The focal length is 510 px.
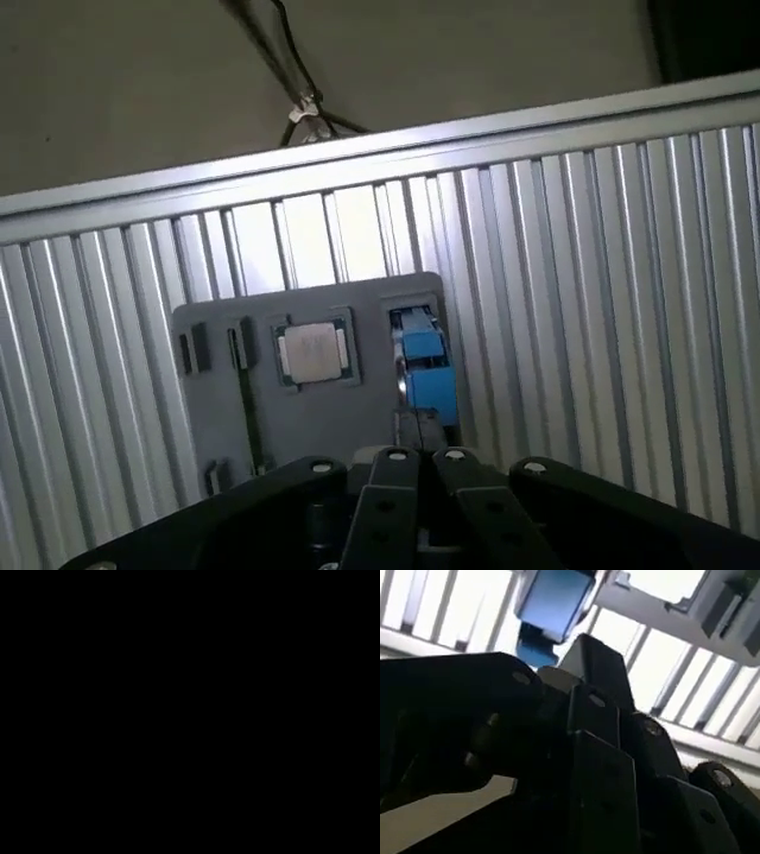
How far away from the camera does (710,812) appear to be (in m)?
0.10

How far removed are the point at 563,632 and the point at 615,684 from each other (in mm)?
59

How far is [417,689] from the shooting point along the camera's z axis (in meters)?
0.09

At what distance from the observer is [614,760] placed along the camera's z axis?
0.10 m

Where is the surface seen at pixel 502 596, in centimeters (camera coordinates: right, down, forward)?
(-4.6, -8.0, 34.7)

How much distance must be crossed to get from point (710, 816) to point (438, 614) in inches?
11.74

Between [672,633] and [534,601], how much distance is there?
19.2 cm

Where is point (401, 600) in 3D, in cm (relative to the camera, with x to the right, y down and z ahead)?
(-11.6, -7.7, 34.7)

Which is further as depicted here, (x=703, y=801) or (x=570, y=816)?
(x=703, y=801)

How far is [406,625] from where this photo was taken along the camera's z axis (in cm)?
36.0

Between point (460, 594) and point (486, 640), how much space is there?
0.125 feet

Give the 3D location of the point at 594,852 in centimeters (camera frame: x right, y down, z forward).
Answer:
(0.3, 2.0, 7.2)

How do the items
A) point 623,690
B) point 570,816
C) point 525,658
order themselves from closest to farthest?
point 570,816, point 623,690, point 525,658

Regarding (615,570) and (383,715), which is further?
(615,570)

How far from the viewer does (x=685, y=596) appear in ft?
1.08

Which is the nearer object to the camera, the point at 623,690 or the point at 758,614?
the point at 623,690

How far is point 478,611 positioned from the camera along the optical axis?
353mm

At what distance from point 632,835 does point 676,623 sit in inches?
11.43

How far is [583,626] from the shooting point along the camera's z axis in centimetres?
36.0

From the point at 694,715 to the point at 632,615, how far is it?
0.10m

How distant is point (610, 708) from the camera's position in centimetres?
12.0

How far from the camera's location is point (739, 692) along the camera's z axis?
1.289 feet

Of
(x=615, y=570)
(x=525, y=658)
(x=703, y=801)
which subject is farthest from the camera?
(x=615, y=570)
